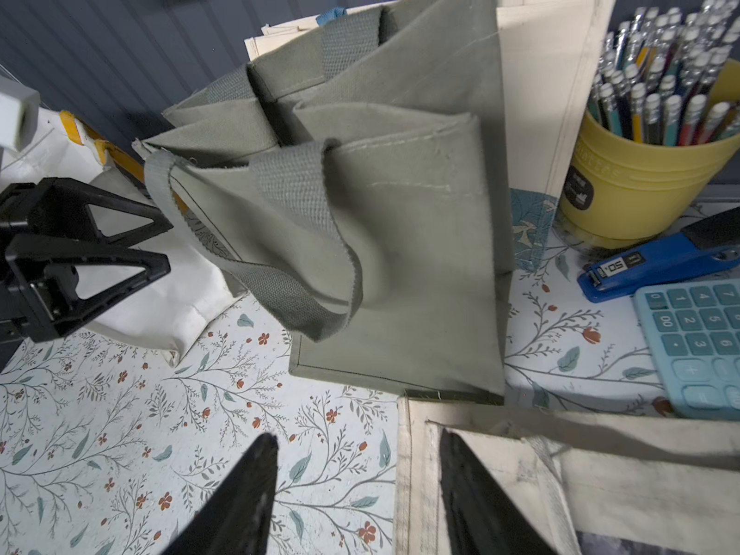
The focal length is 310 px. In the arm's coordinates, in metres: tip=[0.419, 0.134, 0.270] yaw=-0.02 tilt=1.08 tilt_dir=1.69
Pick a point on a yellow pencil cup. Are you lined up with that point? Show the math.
Yellow pencil cup: at (642, 182)
Spot straight below the gripper: (428, 483)
Offset right in the picture ≈ 0.212 m
Offset up in the picture ≈ 0.200 m
Picture right, in the arm's axes = (cos(yaw), sin(yaw)) = (cos(-0.02), sin(-0.02)) = (1.000, -0.020)
Picture up, in the arm's axes = (-sin(yaw), cos(yaw)) = (0.020, 1.000)
Move = offset right · picture right + offset up · picture up = 0.212 · (1.000, -0.020) + 0.200 · (0.020, 1.000) = (0.216, 0.196) m
Target = tip + move = (0.419, 0.134) + (0.216, 0.196) = (0.635, 0.330) m
Distance to move = √(0.216² + 0.196²) = 0.292 m
Lined up (within 0.02 m)? 0.292 ≥ 0.02, so no
